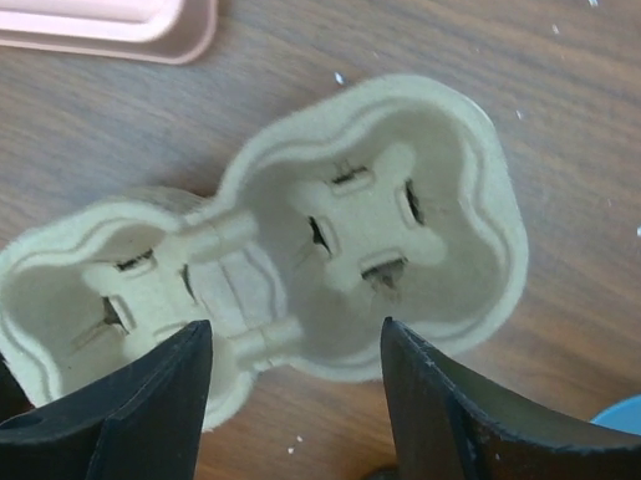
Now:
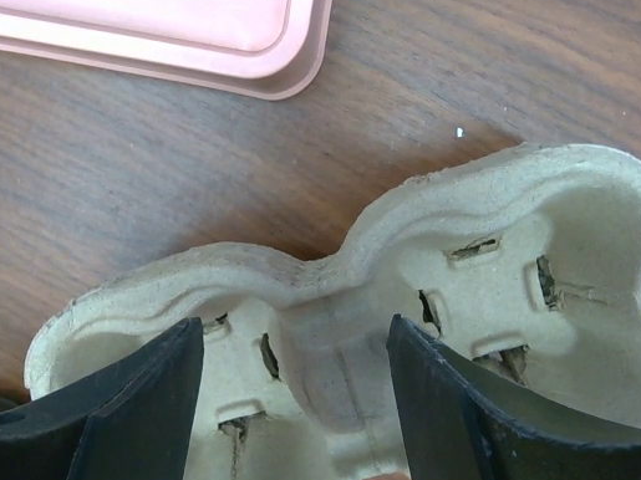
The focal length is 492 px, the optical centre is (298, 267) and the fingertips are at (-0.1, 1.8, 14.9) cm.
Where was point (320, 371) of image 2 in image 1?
[210, 283]
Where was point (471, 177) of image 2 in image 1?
[307, 110]
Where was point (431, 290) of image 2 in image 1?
[319, 216]
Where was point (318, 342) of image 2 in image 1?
[206, 259]
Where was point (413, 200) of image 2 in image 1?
[264, 133]
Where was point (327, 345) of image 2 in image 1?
[213, 260]
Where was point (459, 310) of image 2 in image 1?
[345, 231]
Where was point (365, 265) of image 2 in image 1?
[233, 190]
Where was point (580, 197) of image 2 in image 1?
[413, 121]
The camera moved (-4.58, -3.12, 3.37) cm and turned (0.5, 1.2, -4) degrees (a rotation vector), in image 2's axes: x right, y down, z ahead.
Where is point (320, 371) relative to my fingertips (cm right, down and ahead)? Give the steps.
Same point in image 1: (210, 283)
Lens distortion: small
With the camera's turn undone = (210, 283) rotated by (-0.5, -1.2, 4) degrees = (198, 281)
Parallax in x = 198 - 320 = -122 px
Pixels from centre = 198 - 298 = -100 px
Depth = (focal length · move right - pixels from centre · move ahead) / parallax = (492 · (-4.58) - (-100) · 3.37) / (-122) = (-2253.36 - (-337)) / (-122) = -1916.36 / (-122) = 15.7 cm
Right of the camera = (x - centre x) · depth / focal length = (320 - 298) · 15.7 / 492 = 0.7 cm
Down from the camera = (y - centre y) · depth / focal length = (371 - 267) · 15.7 / 492 = 3.3 cm
Offset = (right, down, depth) - fingertips = (0.7, 3.3, 15.7) - (-0.1, 1.8, 14.9) = (0.8, 1.5, 0.8) cm
Between the fingers? maybe
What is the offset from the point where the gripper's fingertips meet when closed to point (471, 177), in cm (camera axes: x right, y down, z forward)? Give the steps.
Same point in image 1: (307, 110)
Lens distortion: small
With the camera's turn undone = (307, 110) rotated by (-0.5, -1.2, 4) degrees = (307, 115)
Parallax in x = 307 - 471 = -164 px
Pixels from centre = 307 - 298 = 9 px
Depth = (focal length · move right - pixels from centre · move ahead) / parallax = (492 · (-4.58) - 9 · 3.37) / (-164) = (-2253.36 - 30.33) / (-164) = -2283.69 / (-164) = 13.9 cm
Right of the camera = (x - centre x) · depth / focal length = (471 - 298) · 13.9 / 492 = 4.9 cm
Down from the camera = (y - centre y) · depth / focal length = (177 - 267) · 13.9 / 492 = -2.5 cm
Offset = (right, down, depth) - fingertips = (4.9, -2.5, 13.9) - (-0.1, 1.8, 14.9) = (5.0, -4.3, -1.0) cm
Between the fingers? no
